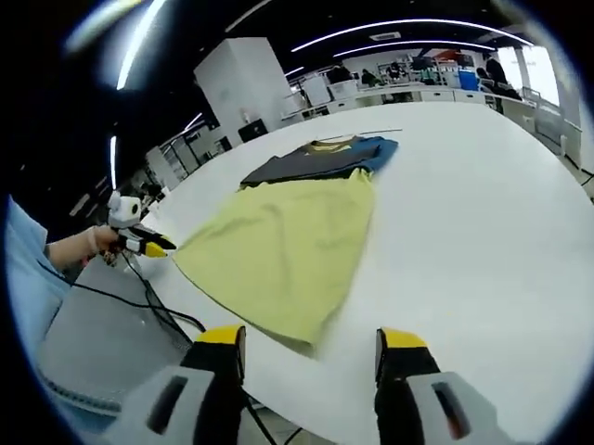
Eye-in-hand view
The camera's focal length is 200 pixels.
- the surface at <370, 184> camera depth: 0.23 metres
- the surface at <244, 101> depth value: 2.30 metres
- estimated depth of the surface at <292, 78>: 4.36 metres
